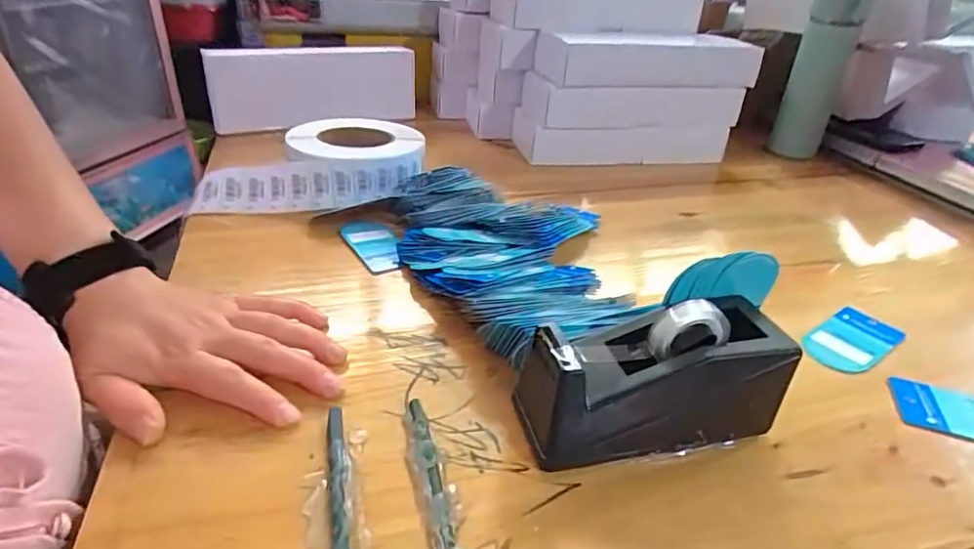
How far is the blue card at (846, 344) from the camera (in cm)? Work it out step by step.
Opposite edges: (801, 344), (905, 335)
True size ≈ 8.0 cm
Size in pixels = √((905 - 801)² + (344 - 335)²) = 104 px
Focal length ≈ 560 px
Distance from the camera = focal length · true size / size in pixels = 560 · 8.0 / 104 = 43.1 cm
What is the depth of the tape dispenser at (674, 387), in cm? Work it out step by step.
Opposite edges: (513, 405), (802, 354)
True size ≈ 17.2 cm
Size in pixels = √((802 - 513)² + (405 - 354)²) = 293 px
Distance from the camera = focal length · true size / size in pixels = 560 · 17.2 / 293 = 32.9 cm
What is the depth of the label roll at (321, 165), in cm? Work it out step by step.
Opposite edges: (200, 180), (422, 170)
True size ≈ 24.5 cm
Size in pixels = √((422 - 200)² + (180 - 170)²) = 222 px
Distance from the camera = focal length · true size / size in pixels = 560 · 24.5 / 222 = 61.8 cm
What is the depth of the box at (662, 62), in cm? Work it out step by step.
Opposite edges: (534, 59), (761, 62)
True size ≈ 29.0 cm
Size in pixels = √((761 - 534)² + (62 - 59)²) = 227 px
Distance from the camera = focal length · true size / size in pixels = 560 · 29.0 / 227 = 71.5 cm
